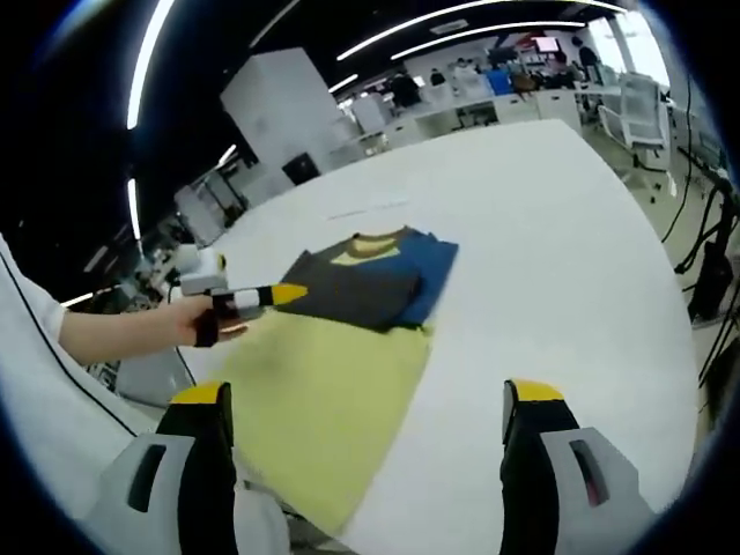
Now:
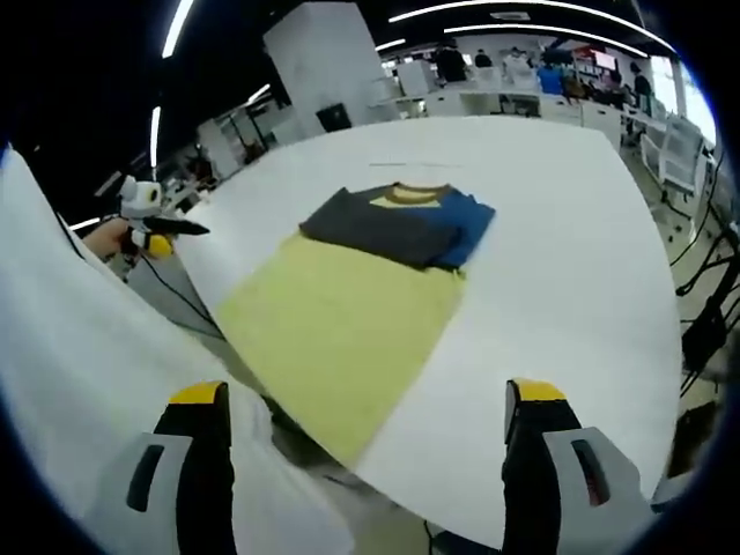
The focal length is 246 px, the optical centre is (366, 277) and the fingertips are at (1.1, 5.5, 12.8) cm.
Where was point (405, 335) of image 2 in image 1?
[374, 408]
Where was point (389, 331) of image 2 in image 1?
[358, 405]
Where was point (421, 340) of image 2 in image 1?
[393, 406]
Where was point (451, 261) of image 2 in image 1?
[413, 319]
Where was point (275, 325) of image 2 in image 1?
[256, 408]
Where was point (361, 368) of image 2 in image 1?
[336, 445]
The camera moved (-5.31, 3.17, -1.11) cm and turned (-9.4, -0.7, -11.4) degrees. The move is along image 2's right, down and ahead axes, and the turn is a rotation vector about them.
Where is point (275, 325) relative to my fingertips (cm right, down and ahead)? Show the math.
Match in image 1: (256, 408)
Lens distortion: too large to triangulate
Depth by eye ≈ 32.7 cm
Right of the camera ≈ -12.8 cm
Down from the camera ≈ 6.7 cm
From the fingertips = (right, down, depth) − fingertips = (-12.8, 6.7, 32.7) − (1.1, 5.5, 12.8) = (-13.9, 1.2, 19.9) cm
Would the fingertips close on that exact spot? no
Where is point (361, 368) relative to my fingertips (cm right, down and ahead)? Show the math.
Match in image 1: (336, 445)
Lens distortion: too large to triangulate
Depth by eye ≈ 24.2 cm
Right of the camera ≈ -0.5 cm
Down from the camera ≈ 9.3 cm
From the fingertips = (right, down, depth) − fingertips = (-0.5, 9.3, 24.2) − (1.1, 5.5, 12.8) = (-1.6, 3.8, 11.4) cm
Would the fingertips close on that exact spot? no
